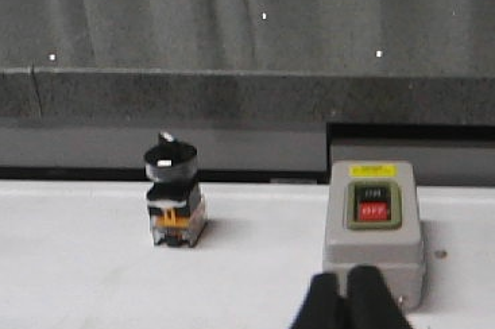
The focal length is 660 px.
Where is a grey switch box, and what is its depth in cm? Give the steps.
Pixel: (372, 215)
Endpoints: (325, 230), (422, 237)
Span in the image = √((422 - 325)² + (237 - 230)²) = 97 px
Physical span ≈ 5.7 cm
Distance from the camera = focal length × physical span / span in the image = 660 × 5.7 / 97 = 38.8 cm
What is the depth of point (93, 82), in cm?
50.6
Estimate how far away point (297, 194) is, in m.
0.521
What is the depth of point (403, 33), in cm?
59.0
